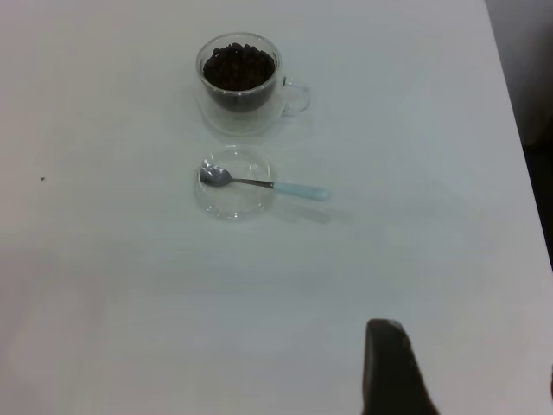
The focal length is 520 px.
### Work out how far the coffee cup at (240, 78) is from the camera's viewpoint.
The depth is 54.5 cm.

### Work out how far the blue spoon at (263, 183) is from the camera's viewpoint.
The depth is 54.8 cm.

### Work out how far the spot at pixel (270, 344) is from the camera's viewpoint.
The depth is 46.8 cm.

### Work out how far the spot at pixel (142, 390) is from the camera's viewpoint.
The depth is 44.9 cm.

